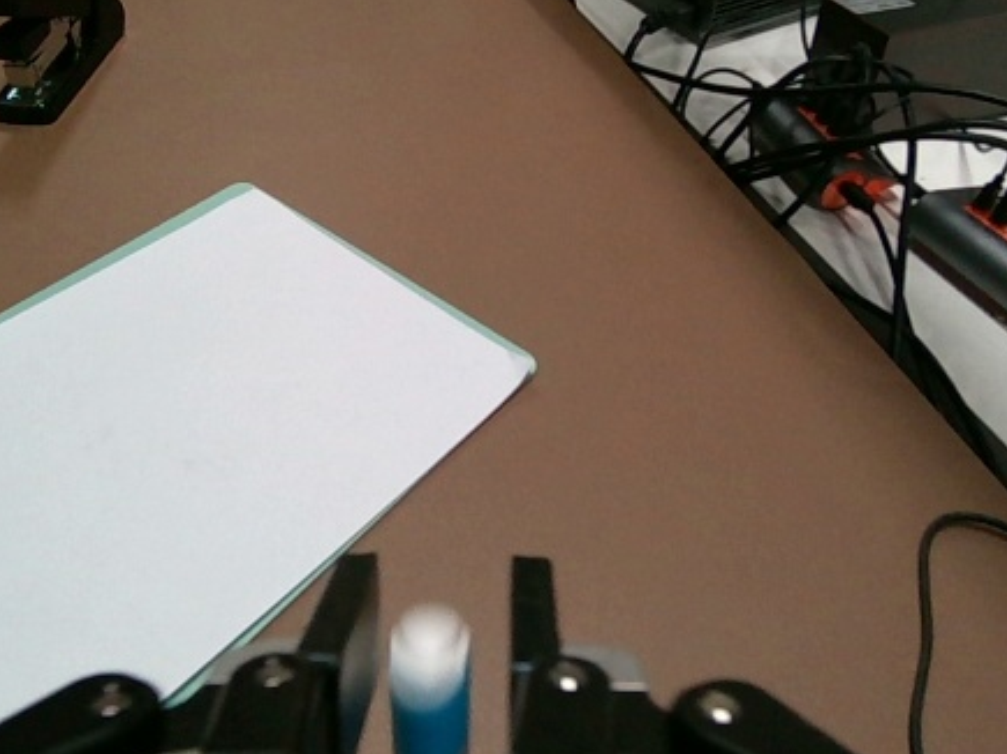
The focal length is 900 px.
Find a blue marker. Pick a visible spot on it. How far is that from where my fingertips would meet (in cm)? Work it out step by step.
Where the fingertips would meet: at (448, 611), depth ≈ 16.4 cm
Blue marker: at (427, 641), depth ≈ 13.6 cm
Forward = object depth - fingertip depth = 13.6 - 16.4 = -2.8 cm
Right of the fingertips ≈ -0.1 cm
Down from the fingertips ≈ -0.6 cm
Total distance = √(forward² + right² + down²) = √((-2.8)² + (-0.1)² + (-0.6)²) = 2.9 cm
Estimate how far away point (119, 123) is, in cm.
56.5
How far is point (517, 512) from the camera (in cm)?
37.1
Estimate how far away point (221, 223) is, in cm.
49.8
